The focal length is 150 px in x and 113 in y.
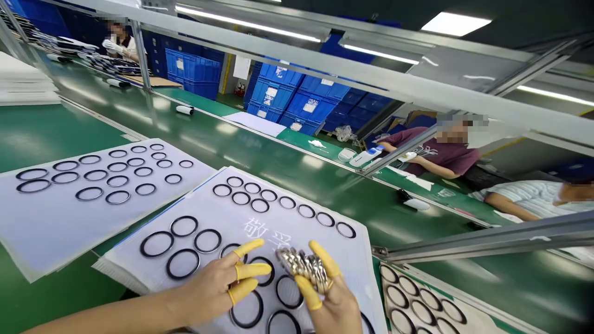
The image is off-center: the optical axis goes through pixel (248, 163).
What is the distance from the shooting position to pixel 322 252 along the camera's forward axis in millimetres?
236

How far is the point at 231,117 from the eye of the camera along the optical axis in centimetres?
124.7

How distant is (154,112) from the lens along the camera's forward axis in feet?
5.310

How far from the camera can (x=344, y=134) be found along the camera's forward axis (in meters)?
3.810

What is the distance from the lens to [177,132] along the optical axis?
6.486 feet

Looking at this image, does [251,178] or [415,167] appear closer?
[251,178]

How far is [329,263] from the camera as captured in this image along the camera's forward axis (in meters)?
0.220

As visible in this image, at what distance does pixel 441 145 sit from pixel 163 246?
2.007m

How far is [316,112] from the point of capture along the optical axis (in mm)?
1417

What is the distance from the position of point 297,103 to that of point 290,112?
122 mm

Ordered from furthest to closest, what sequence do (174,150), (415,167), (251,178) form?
1. (415,167)
2. (174,150)
3. (251,178)

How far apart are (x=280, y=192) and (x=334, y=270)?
28.2 centimetres

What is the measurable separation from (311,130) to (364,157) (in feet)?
2.433

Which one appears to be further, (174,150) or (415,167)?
(415,167)

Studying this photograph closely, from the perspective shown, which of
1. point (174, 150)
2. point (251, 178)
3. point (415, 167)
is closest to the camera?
point (251, 178)

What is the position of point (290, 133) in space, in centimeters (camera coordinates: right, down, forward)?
(39.1, -37.4, 136.0)

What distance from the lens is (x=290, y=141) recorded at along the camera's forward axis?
1172mm

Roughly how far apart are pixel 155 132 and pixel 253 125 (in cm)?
129.7

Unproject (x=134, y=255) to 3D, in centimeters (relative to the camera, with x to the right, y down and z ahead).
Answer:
(-20.5, 21.9, 26.2)

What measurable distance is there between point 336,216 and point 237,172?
14.27 inches

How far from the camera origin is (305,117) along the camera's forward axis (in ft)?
4.892

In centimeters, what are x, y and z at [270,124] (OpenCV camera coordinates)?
(19.6, -45.6, 129.2)
